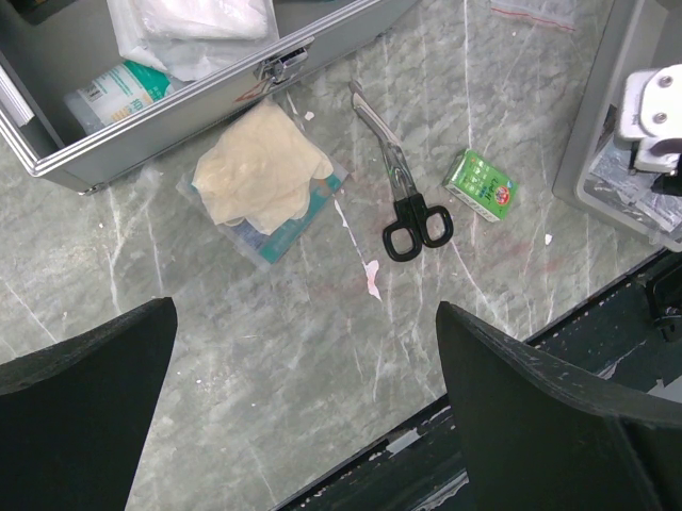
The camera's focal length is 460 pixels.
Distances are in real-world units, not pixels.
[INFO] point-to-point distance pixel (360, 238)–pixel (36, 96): 23.7 cm
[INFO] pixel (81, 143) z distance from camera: 18.4 cm
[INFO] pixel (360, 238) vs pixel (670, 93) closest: pixel (670, 93)
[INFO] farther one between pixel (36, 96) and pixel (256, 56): pixel (36, 96)
